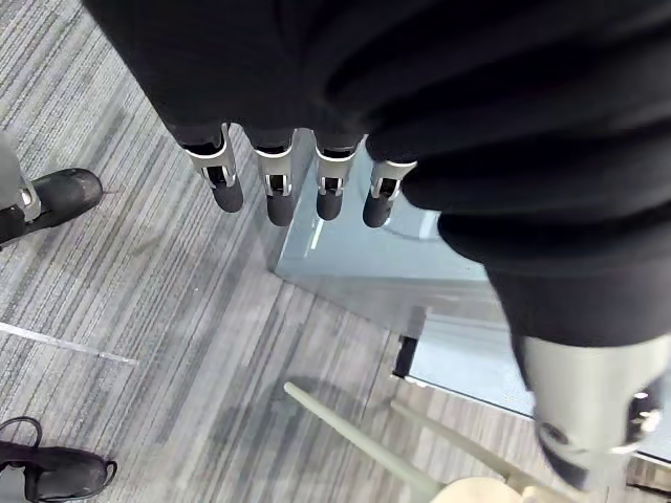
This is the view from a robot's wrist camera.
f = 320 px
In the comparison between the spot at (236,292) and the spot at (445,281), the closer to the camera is the spot at (445,281).
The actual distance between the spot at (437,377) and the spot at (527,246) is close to 98.3 cm.
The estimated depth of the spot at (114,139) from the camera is 56.1 cm.
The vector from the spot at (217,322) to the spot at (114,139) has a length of 38.8 cm.
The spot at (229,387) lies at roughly 69.3 cm from the camera.
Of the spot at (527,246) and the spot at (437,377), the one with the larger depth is the spot at (437,377).
